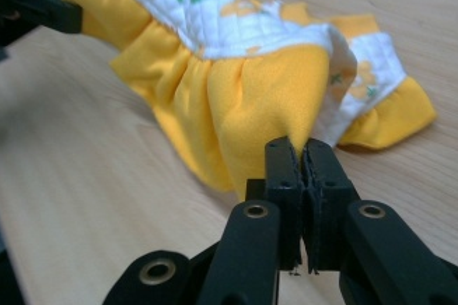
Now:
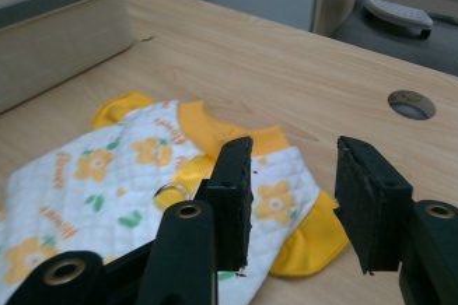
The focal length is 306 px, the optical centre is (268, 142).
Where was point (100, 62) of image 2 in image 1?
out of view
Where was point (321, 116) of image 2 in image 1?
out of view
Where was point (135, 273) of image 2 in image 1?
on the gripper
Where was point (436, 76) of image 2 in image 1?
out of view
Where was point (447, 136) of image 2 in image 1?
out of view
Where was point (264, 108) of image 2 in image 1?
out of view
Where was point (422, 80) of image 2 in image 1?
out of view
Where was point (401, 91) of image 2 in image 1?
out of view
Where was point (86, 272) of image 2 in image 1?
on the gripper
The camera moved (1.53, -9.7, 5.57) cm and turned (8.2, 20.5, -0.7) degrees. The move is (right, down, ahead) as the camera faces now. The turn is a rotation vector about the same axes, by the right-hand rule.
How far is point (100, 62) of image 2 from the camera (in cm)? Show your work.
Match in image 1: out of view, so can't triangulate
Depth ≈ 35.1 cm
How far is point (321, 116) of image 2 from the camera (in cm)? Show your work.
Match in image 1: out of view, so can't triangulate
Depth ≈ 30.0 cm
